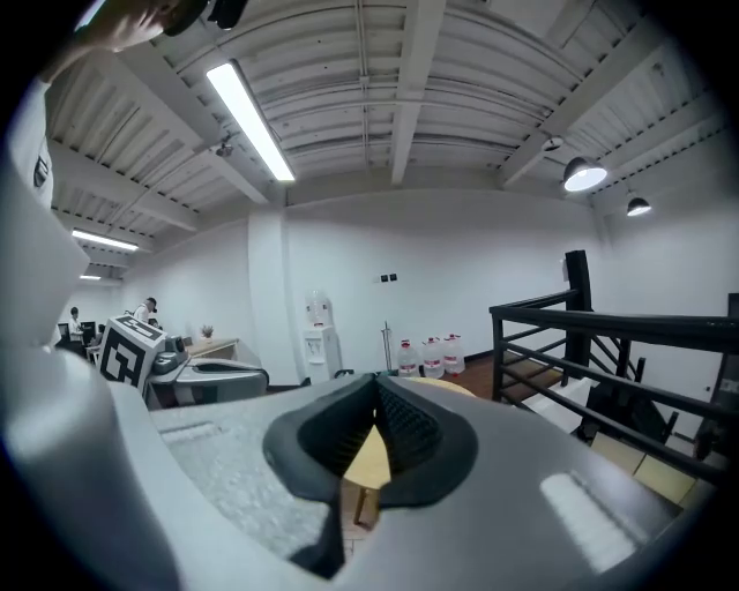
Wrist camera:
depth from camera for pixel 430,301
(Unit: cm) Around 214.9 cm.
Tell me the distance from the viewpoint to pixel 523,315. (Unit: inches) Around 27.9 in.
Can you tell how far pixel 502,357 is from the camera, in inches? 35.1 in, roughly.
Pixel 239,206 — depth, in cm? Somewhere near 203.5 cm.
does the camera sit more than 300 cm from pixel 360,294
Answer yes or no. No
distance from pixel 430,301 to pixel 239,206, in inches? ~119.3 in
